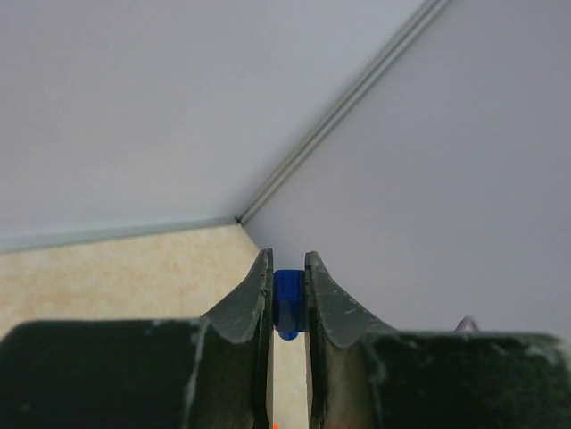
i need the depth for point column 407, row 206 About 79.1 centimeters
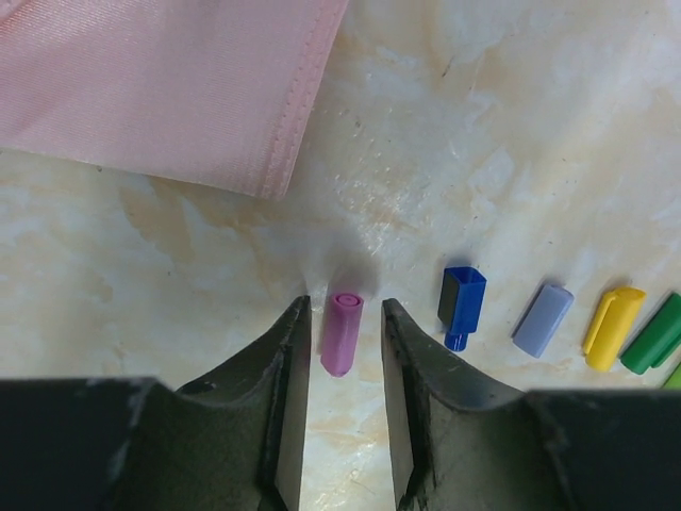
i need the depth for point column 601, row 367 About 19.4 centimeters
